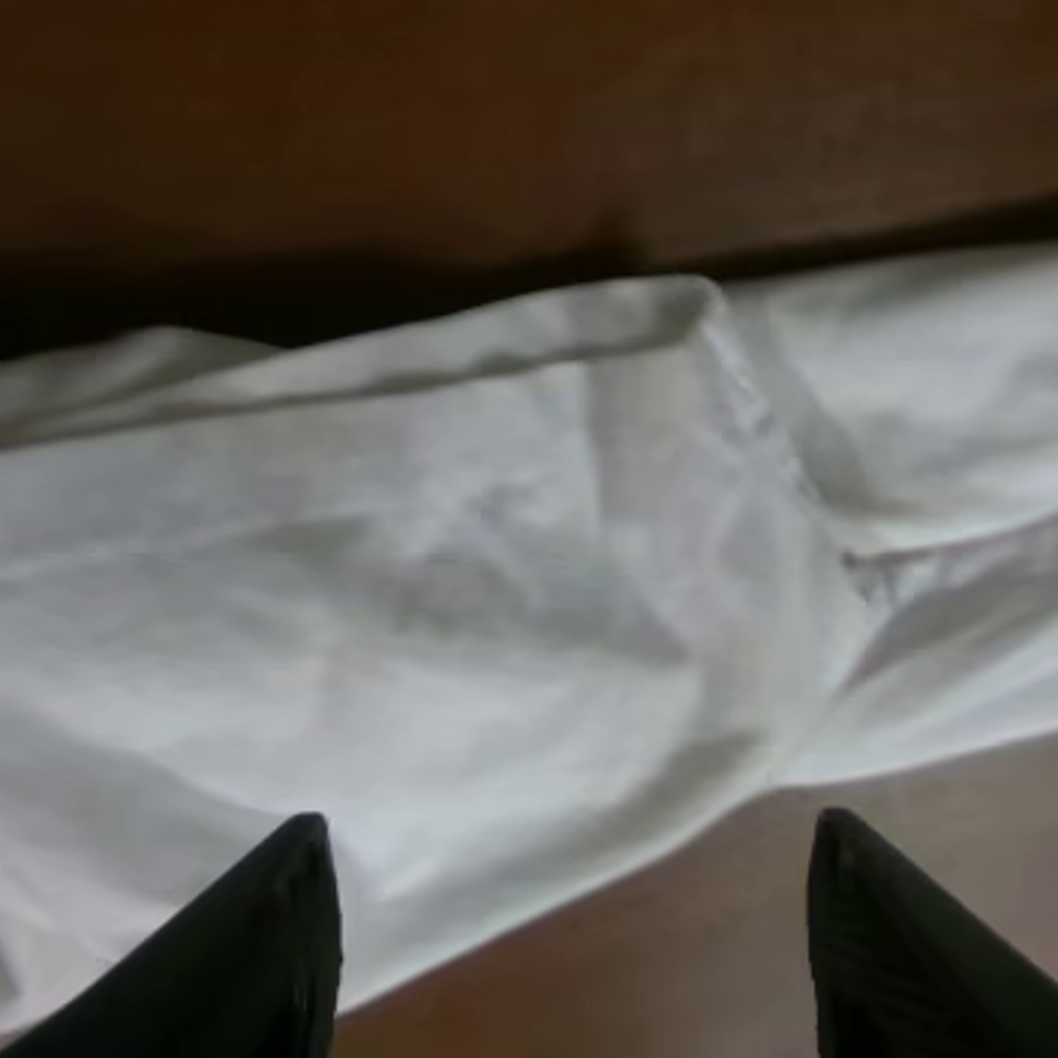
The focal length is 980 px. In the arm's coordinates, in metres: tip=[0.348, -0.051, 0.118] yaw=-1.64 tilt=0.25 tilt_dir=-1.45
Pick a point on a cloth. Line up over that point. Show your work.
Cloth: at (533, 572)
Where the gripper would land: (437, 471)
Offset right in the picture: about 0.019 m
Offset up in the picture: about -0.023 m
Picture right, in the arm's axes = (cos(yaw), sin(yaw)) = (cos(-1.64), sin(-1.64)) = (-0.069, -0.998)
Picture up, in the arm's axes = (-sin(yaw), cos(yaw)) = (0.998, -0.069)
Move = offset right * picture right + offset up * picture up = 0.019 * (-0.069, -0.998) + (-0.023) * (0.998, -0.069) = (-0.024, -0.017) m
Goal = tip + move = (0.348, -0.051) + (-0.024, -0.017) = (0.324, -0.068) m
Length of the move = sqrt((-0.024)^2 + (-0.017)^2) = 0.029 m
Lined up before the move (within 0.02 m)? 0.029 >= 0.02, so no
